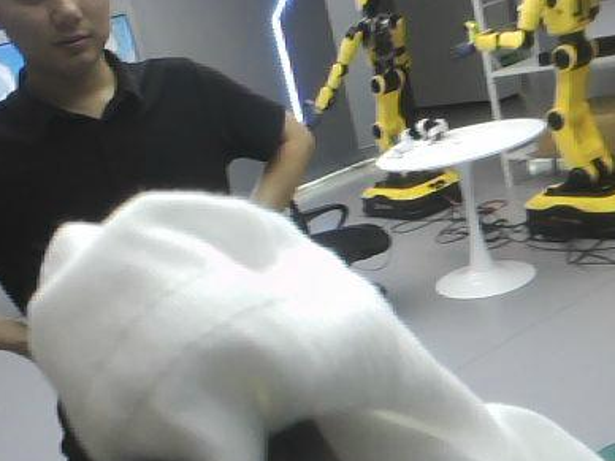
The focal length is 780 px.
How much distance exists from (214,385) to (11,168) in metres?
0.956

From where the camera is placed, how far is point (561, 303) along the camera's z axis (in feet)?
9.612

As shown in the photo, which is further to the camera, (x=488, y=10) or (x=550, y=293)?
(x=488, y=10)

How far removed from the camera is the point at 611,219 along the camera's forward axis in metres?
3.375

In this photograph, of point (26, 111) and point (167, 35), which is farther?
point (167, 35)

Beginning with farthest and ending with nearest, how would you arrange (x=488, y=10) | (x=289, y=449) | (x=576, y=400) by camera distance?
(x=488, y=10), (x=576, y=400), (x=289, y=449)

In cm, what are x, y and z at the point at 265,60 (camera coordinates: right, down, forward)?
(-23.7, -95.3, 439.8)

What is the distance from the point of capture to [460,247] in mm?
3714

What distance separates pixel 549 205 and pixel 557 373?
1.251 m

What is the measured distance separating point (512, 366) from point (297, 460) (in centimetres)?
260.1

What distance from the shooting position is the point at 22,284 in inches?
41.15

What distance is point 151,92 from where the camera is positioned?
1047mm

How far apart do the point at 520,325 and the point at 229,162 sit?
194.3 centimetres

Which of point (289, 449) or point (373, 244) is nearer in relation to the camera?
point (289, 449)

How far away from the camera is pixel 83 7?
91.0 centimetres

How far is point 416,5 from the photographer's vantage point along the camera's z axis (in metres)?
4.655

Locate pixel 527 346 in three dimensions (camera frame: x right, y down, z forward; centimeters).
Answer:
(72.2, 38.5, 267.9)

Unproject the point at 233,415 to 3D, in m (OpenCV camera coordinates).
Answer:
(-0.009, 0.024, 0.099)

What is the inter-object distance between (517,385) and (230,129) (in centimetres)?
164.4

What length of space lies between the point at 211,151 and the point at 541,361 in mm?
1783

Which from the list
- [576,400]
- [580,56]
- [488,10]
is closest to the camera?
[576,400]

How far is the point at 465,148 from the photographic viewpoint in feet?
9.429

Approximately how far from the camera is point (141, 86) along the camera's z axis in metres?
1.046
